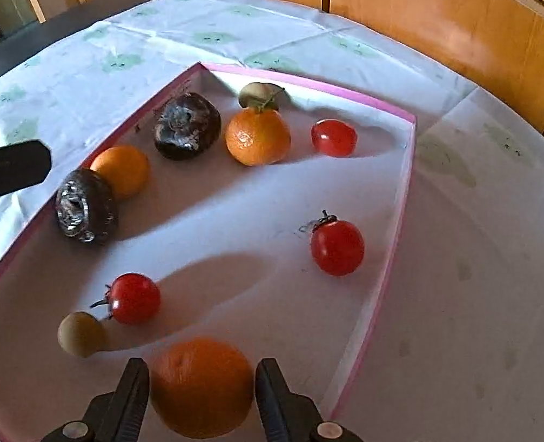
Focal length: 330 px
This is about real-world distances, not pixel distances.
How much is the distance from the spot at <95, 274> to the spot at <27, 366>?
~6.9 cm
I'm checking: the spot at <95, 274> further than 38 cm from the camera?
no
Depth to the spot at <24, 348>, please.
~14.1 cm
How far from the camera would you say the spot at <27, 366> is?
~13.5 cm
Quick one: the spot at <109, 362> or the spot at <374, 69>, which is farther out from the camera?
the spot at <374, 69>
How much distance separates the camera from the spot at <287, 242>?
~19.0 cm
